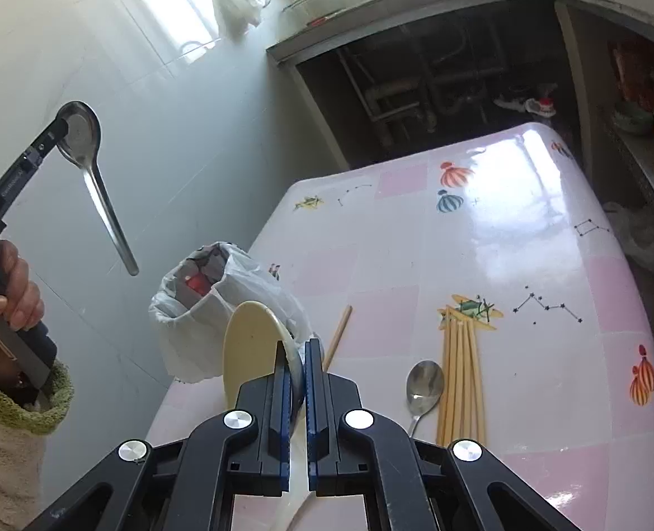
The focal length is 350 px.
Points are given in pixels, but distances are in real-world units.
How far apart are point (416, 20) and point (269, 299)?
43.09 inches

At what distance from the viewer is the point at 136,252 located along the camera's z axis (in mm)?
701

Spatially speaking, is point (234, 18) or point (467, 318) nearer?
point (467, 318)

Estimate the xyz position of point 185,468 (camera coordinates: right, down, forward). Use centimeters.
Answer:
(-3.1, 4.6, 6.3)

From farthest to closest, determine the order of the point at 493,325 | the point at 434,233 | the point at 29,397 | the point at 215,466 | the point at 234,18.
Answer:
the point at 234,18, the point at 434,233, the point at 493,325, the point at 29,397, the point at 215,466

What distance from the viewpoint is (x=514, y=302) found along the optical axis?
32.1cm

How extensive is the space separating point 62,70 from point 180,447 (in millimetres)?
867

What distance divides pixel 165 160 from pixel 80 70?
1.112 ft

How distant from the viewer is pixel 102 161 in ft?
2.055

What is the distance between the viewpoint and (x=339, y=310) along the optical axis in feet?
1.444

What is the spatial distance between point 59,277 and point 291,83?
3.663 feet

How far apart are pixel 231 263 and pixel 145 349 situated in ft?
1.810

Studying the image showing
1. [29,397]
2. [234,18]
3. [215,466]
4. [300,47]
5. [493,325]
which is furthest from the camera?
[300,47]

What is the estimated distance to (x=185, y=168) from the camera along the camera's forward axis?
2.719ft

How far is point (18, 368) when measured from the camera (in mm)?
192

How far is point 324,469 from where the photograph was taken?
7.3 cm

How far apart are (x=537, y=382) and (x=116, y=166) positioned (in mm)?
851

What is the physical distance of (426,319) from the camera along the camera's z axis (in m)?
0.367

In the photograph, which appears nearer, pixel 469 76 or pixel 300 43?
pixel 300 43

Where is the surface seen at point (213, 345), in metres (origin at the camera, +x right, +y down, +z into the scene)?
(-0.099, 0.070, 0.286)

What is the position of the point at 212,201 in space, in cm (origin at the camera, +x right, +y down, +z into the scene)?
(-31.6, -17.9, 90.3)

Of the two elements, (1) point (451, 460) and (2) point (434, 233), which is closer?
(1) point (451, 460)

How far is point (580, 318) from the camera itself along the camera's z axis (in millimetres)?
263
